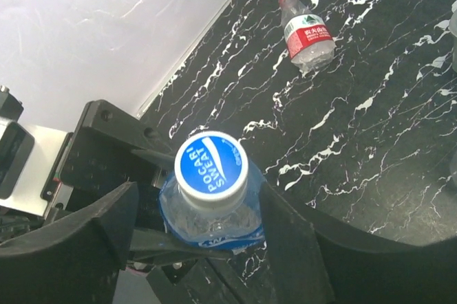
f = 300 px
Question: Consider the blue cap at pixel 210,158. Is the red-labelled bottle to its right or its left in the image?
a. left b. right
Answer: b

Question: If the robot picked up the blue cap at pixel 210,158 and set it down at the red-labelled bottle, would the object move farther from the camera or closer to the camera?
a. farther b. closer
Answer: a

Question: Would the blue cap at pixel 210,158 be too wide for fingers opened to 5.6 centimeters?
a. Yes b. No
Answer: b

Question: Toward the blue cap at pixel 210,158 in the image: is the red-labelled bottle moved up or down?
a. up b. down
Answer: b

